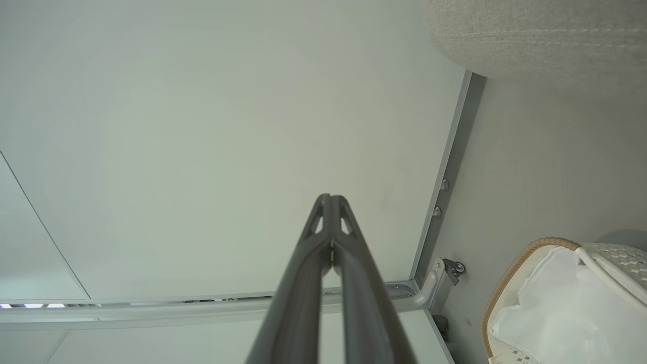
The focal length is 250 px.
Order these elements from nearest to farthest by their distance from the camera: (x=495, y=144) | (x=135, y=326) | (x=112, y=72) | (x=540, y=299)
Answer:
(x=540, y=299) → (x=112, y=72) → (x=495, y=144) → (x=135, y=326)

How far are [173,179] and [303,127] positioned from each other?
0.37 m

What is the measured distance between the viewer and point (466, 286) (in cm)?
71.9

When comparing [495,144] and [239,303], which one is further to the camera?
[239,303]

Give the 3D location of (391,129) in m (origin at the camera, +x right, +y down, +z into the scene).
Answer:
(0.181, -0.138, 0.647)

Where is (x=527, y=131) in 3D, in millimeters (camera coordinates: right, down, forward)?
(435, -107, 512)

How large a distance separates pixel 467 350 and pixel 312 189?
0.66m

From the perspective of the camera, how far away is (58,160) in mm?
577

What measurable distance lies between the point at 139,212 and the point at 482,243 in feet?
3.08

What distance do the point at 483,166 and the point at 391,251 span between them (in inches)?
15.73

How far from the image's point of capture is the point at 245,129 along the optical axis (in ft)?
1.99

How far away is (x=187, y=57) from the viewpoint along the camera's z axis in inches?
20.60

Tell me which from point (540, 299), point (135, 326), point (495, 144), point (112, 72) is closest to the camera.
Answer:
point (540, 299)

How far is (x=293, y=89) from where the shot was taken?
57.9cm

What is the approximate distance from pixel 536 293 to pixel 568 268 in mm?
73

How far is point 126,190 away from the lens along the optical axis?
639mm

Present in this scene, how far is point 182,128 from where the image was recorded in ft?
1.92

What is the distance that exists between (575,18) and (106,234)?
98.4 cm

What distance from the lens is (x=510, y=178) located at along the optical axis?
1.837 feet

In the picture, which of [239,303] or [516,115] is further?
[239,303]

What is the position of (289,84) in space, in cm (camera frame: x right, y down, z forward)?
(-7.7, -22.7, 57.3)

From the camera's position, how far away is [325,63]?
0.56m

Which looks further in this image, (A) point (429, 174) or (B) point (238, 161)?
(A) point (429, 174)
